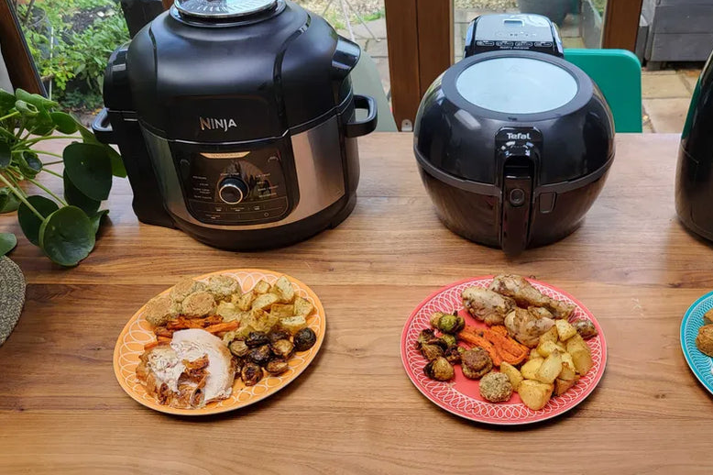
To fit around the pink patterned plate at (469, 390), the fingers should spread 24cm.
The estimated length of the orange patterned plate at (240, 390) is 27cm.
Seen from the camera, the pink patterned plate at (469, 390) lies at a depth of 111cm.
The orange patterned plate at (240, 390) sits 111cm from the camera.
